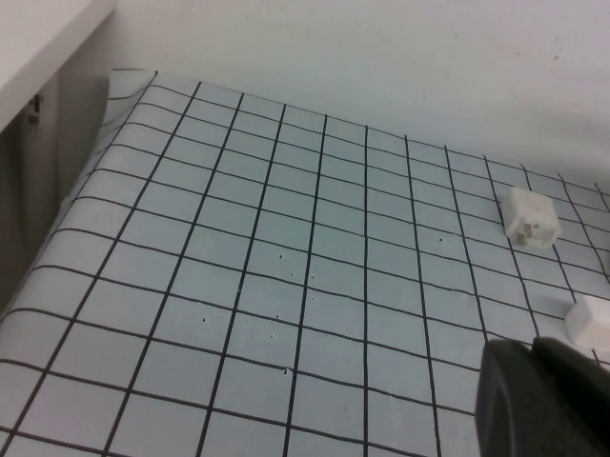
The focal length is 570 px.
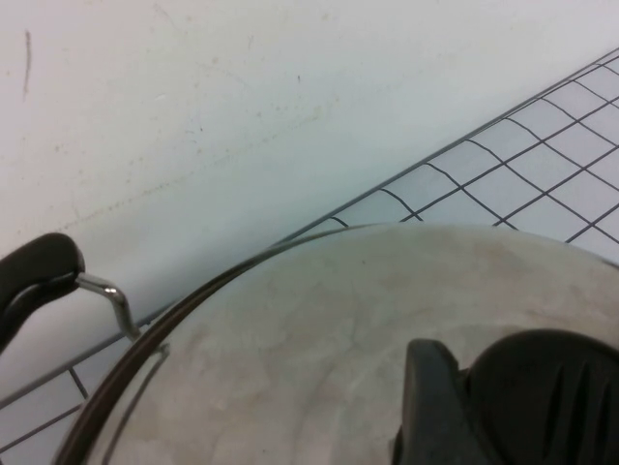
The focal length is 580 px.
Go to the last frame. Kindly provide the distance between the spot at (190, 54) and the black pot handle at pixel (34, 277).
I'd say 170 millimeters.

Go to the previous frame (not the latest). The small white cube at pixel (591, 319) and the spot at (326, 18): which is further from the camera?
That's the spot at (326, 18).

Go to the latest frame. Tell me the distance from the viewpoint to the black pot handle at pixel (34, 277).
190 millimeters, roughly.

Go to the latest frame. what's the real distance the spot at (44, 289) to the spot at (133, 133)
The distance is about 150 millimeters.

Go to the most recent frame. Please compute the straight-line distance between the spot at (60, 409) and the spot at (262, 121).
217 millimeters or so.

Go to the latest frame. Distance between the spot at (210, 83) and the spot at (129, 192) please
approx 79 millimeters

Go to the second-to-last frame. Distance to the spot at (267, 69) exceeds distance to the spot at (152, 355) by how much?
305 millimeters farther.

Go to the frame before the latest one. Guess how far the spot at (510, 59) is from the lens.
It's roughly 654 millimeters from the lens.

